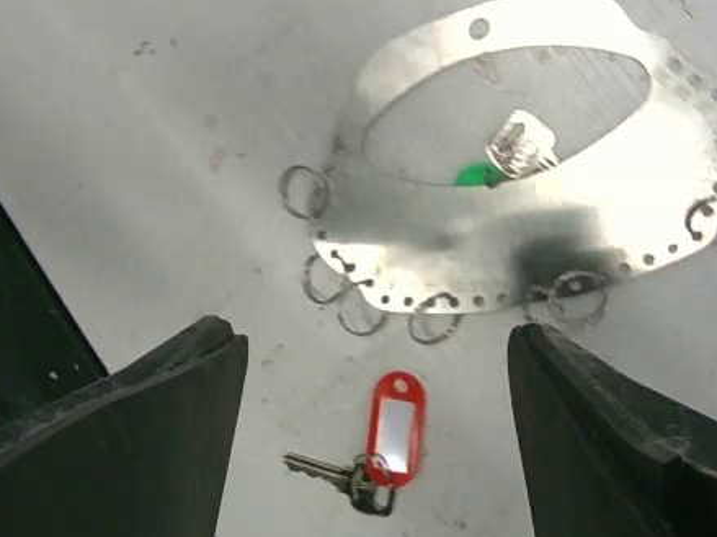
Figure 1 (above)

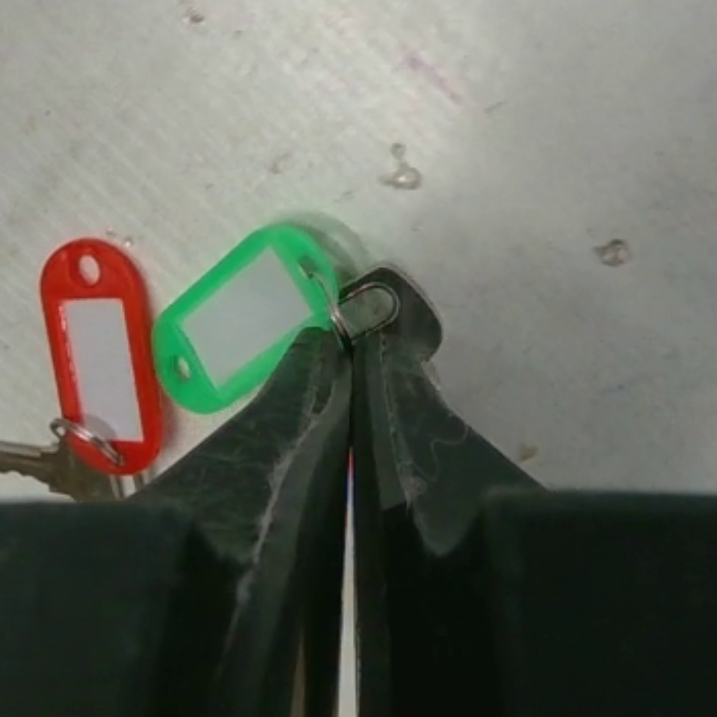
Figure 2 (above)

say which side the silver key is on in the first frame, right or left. Right.
